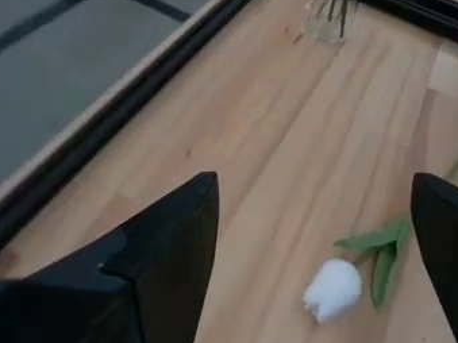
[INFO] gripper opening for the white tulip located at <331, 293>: 3 cm
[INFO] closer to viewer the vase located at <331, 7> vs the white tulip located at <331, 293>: the white tulip
